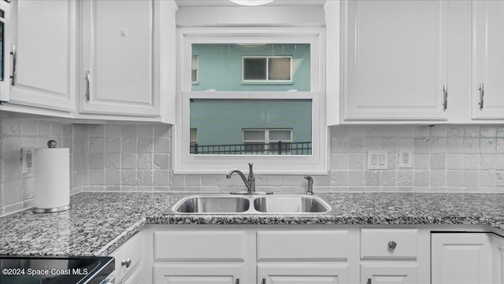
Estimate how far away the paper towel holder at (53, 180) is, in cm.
156.6
